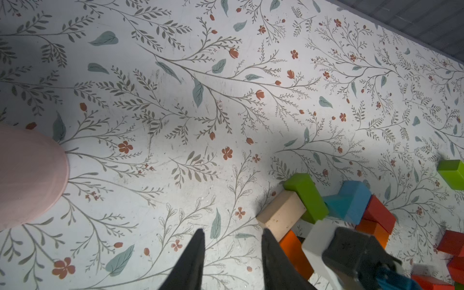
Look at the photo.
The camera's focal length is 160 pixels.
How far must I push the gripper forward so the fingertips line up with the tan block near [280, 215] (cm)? Approx. 8.5 centimeters
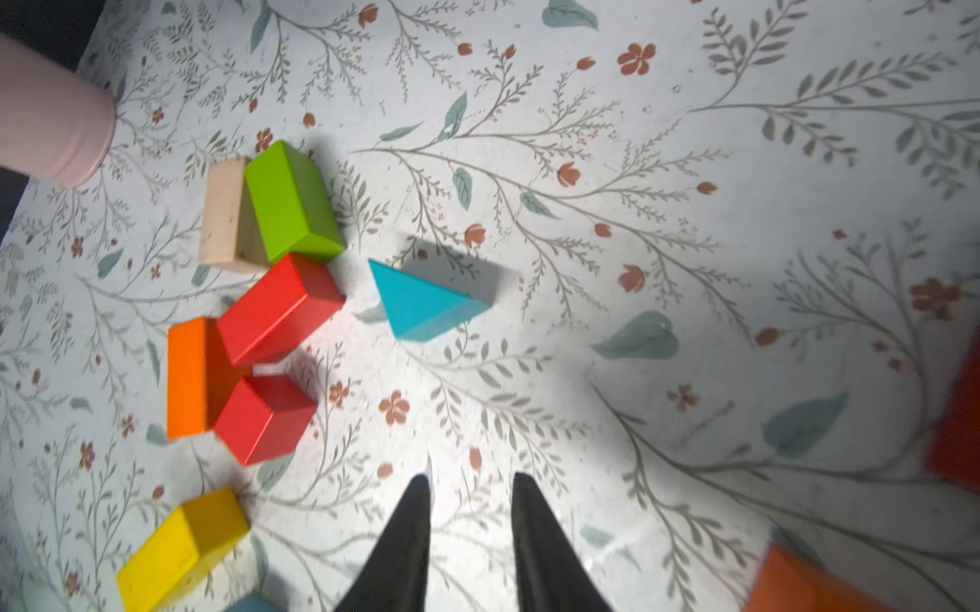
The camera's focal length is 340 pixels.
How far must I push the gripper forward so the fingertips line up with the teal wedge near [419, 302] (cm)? Approx. 7.1 centimeters
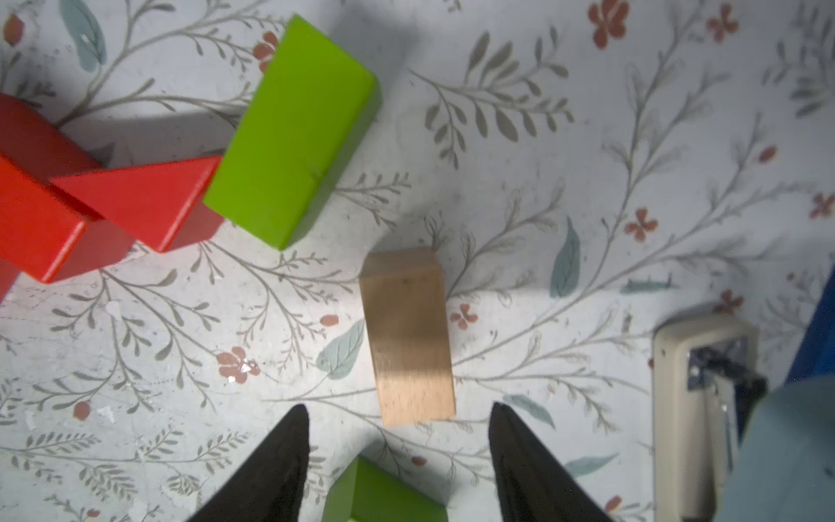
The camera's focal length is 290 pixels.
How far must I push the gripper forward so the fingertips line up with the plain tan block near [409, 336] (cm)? Approx. 2.1 centimeters
